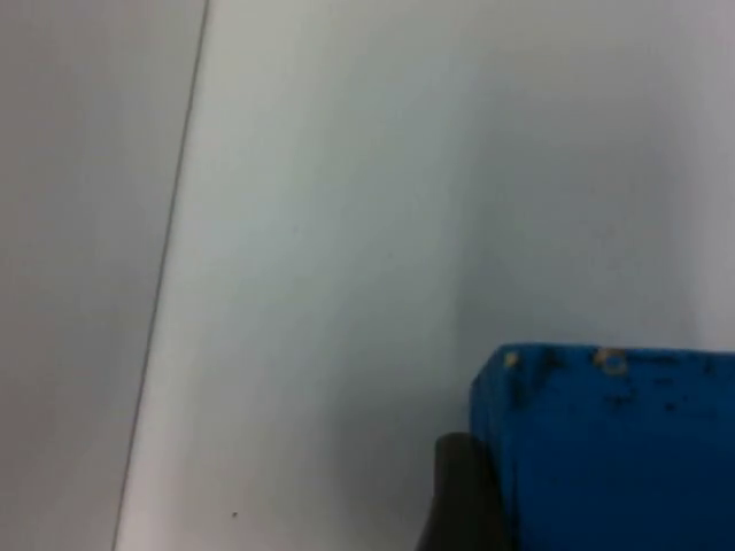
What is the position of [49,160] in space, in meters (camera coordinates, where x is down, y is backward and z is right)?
(-0.021, -0.109, -0.049)

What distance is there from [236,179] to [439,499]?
100mm

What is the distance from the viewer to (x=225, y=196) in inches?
6.55

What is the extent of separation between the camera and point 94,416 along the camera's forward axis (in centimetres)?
13.1

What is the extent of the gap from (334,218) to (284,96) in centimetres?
3.4

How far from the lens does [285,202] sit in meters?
0.165

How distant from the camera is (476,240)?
0.527 ft

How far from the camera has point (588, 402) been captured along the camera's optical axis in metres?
0.099

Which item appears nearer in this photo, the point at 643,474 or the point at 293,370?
the point at 643,474

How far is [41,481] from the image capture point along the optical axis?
11.4 cm

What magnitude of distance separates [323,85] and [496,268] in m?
0.062

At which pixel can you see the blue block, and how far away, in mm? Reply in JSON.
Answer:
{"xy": [620, 448], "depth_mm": 97}

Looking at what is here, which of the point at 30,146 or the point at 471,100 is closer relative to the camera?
the point at 30,146

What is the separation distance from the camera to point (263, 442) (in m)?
0.153

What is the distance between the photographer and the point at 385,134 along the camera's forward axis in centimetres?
16.8

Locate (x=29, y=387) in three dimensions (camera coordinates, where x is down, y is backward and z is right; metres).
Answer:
(0.014, -0.108, -0.052)

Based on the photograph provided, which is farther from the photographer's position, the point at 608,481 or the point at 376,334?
the point at 376,334

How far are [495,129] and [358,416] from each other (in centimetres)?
7.5
